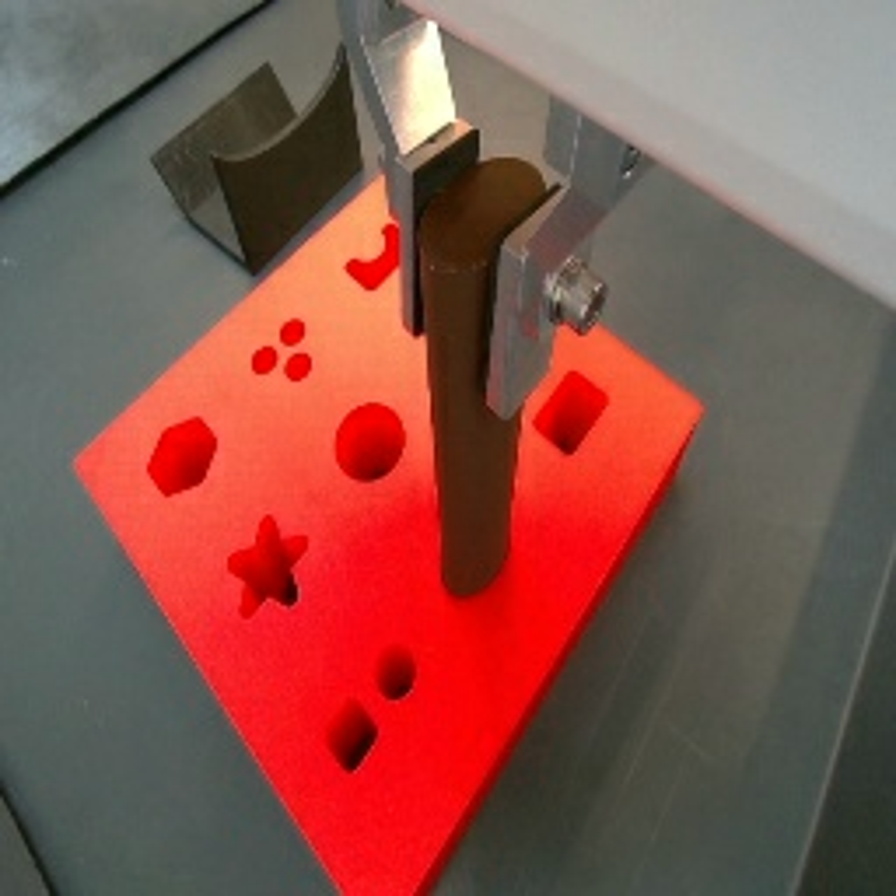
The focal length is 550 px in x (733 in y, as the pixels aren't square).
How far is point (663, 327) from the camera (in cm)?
35.8
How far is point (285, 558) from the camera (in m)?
0.270
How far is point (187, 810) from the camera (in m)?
0.254
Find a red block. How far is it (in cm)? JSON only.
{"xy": [379, 708], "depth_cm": 22.0}
